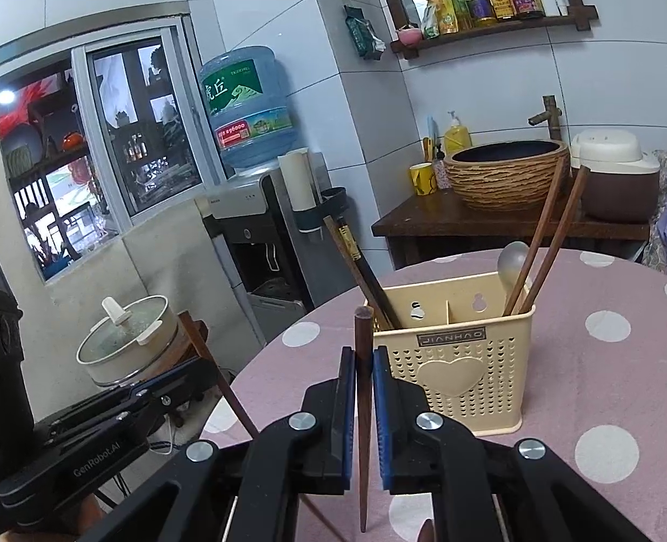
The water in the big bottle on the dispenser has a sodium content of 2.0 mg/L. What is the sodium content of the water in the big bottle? 2.0 mg/L
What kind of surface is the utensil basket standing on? It stands on a table covered with a pink cloth with white dots.
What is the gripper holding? A brown wooden chopstick
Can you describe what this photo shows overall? A black robotic gripper is in front of a table covered with a pink cloth with white dots, where a cream basket holds chopsticks and a spoon. Behind the table are a water dispenser with a large blue bottle, a window, and a wooden counter with a woven-look basin. A pot with a glass lid is on the left.
Depth of the spoon at <514, 256> from the viewer? ~25.2 centimetres
